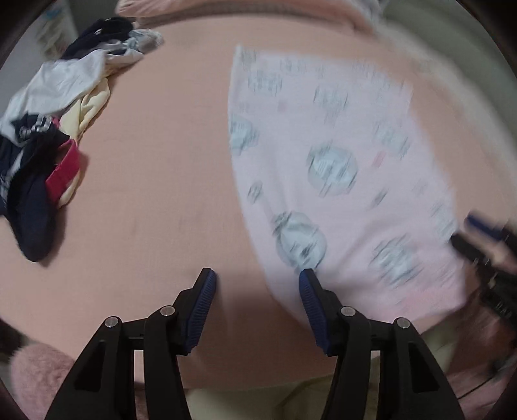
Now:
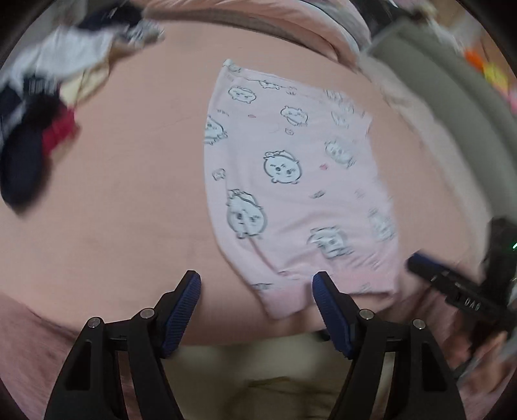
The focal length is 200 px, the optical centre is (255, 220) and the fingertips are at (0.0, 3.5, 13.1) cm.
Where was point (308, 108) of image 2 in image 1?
[342, 91]
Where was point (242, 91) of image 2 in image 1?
[264, 83]
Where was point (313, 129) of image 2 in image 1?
[354, 113]
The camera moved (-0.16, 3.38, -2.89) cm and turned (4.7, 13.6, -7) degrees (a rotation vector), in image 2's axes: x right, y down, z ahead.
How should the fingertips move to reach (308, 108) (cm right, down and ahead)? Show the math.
Match in image 1: (342, 91)
Lens distortion: too large to triangulate
Depth ≈ 26.1 cm
Right of the camera ≈ 7.9 cm
Down from the camera ≈ -17.0 cm
From the fingertips = (right, down, depth) − fingertips = (7.9, -17.0, 26.1) − (0.0, 3.5, 13.1) = (7.9, -20.5, 13.0) cm
Between the fingers? no
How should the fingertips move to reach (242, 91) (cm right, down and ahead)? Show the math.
Match in image 1: (264, 83)
Lens distortion: too large to triangulate
Depth ≈ 23.6 cm
Right of the camera ≈ -1.8 cm
Down from the camera ≈ -18.0 cm
From the fingertips = (right, down, depth) − fingertips = (-1.8, -18.0, 23.6) − (0.0, 3.5, 13.1) = (-1.8, -21.5, 10.5) cm
Between the fingers? no
